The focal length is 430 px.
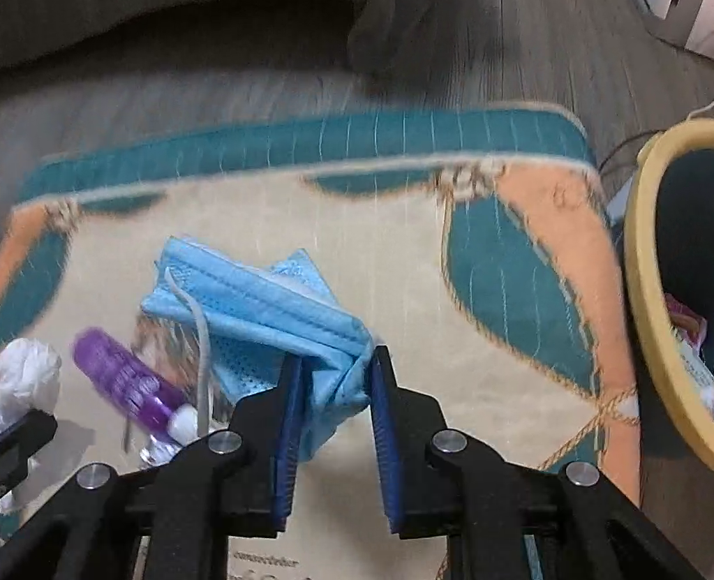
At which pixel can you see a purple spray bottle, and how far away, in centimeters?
(118, 370), 22.3 centimeters

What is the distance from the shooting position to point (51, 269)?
0.291 m

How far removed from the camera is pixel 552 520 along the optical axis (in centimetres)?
6.7

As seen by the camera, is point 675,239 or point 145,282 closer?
point 145,282

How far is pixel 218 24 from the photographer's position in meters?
0.758

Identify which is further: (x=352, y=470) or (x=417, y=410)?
(x=352, y=470)

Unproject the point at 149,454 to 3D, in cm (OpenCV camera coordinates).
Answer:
(-12.1, 10.0, 22.1)

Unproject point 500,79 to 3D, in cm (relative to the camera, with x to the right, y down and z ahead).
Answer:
(23.5, -33.4, 60.3)

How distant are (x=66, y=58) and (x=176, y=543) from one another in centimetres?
126.6

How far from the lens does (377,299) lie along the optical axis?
247mm

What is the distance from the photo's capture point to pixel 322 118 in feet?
0.957

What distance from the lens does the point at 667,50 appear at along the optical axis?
0.603 metres

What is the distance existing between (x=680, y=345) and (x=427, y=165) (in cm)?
30.1

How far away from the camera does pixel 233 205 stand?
0.926 ft

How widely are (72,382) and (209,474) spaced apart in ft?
0.841

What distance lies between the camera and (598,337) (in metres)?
0.213

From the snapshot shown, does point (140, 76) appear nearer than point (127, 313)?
No

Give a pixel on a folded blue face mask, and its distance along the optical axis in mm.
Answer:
(253, 303), 121 mm

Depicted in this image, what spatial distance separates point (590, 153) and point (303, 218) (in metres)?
0.215
